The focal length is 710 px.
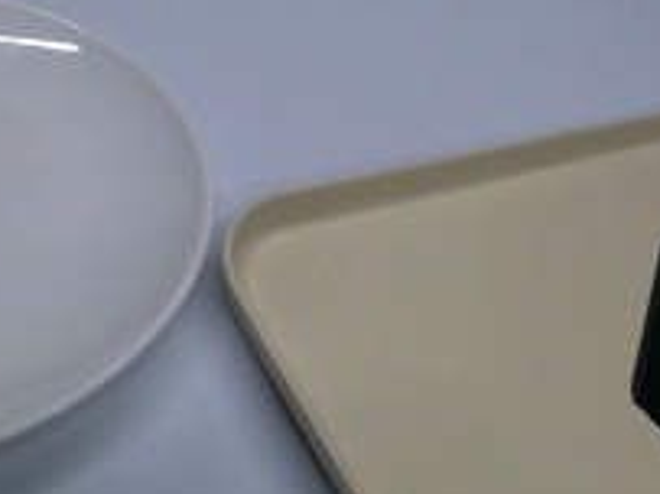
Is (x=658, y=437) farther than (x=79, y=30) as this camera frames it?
No

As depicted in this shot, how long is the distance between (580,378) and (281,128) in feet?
0.452

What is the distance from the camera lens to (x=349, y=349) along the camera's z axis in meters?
0.213

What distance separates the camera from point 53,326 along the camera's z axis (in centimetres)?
18.8

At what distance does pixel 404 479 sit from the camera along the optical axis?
191 mm

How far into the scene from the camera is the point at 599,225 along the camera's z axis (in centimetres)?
29.2

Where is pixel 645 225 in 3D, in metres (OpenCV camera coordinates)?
(0.123, -0.009, 0.301)

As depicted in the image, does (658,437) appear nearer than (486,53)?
Yes

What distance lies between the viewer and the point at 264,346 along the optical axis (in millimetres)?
192

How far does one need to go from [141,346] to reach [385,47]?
225 mm

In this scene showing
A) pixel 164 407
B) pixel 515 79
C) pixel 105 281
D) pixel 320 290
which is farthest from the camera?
pixel 515 79

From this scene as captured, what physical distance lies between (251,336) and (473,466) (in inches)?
2.72

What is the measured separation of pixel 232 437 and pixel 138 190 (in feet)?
0.303

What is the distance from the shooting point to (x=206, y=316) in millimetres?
207

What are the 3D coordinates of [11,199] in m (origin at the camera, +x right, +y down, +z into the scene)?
(-0.101, -0.015, 0.212)

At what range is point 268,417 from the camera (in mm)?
191

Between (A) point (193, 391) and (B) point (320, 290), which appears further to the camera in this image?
(B) point (320, 290)

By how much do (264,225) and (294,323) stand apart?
0.118 feet

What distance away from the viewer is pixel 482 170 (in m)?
0.285

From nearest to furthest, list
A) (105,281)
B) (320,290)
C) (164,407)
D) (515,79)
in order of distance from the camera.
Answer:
(164,407), (105,281), (320,290), (515,79)

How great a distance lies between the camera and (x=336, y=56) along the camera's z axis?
329 millimetres

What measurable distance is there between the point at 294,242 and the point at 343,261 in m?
0.017

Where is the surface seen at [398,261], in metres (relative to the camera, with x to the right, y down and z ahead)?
(0.022, 0.005, 0.244)
